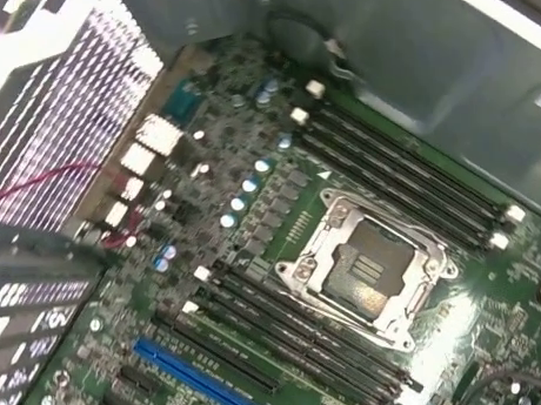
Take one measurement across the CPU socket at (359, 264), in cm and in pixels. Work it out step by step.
Actual span ≈ 8.4 cm
Edges: (312, 237), (424, 301)
Apparent span = √((424 - 312)² + (301 - 237)²) = 129 px
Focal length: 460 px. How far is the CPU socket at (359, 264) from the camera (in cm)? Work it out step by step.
Depth = focal length × actual span / apparent span = 460 × 8.4 / 129 = 30.0 cm
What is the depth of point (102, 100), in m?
0.232
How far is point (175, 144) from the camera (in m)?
0.275
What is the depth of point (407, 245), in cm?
30.5
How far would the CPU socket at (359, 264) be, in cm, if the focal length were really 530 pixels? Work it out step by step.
Depth = focal length × actual span / apparent span = 530 × 8.4 / 129 = 34.5 cm
